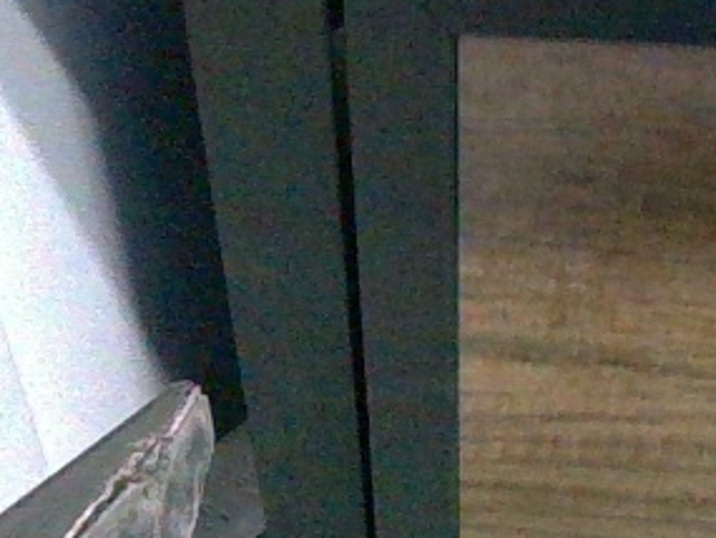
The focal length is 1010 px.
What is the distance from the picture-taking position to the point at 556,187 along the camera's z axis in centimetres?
25.5

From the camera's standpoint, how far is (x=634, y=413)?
0.977 ft

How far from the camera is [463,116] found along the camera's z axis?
0.806ft

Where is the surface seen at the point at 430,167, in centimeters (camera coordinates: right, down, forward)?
(1.8, -2.4, 23.9)

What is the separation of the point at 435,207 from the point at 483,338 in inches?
2.33

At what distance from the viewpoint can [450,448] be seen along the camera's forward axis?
0.979ft

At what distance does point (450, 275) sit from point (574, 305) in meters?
0.042

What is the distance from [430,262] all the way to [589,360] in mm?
65

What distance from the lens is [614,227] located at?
26.0 cm

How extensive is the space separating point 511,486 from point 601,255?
0.321 feet

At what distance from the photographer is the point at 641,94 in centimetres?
23.5

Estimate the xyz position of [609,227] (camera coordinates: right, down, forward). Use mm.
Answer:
(67, -11, 260)

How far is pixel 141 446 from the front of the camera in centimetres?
9.2

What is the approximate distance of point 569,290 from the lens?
0.275 meters

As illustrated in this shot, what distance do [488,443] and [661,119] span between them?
12.5 cm

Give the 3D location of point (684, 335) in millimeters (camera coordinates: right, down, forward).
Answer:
(93, 19, 276)

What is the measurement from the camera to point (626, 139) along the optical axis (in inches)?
9.55
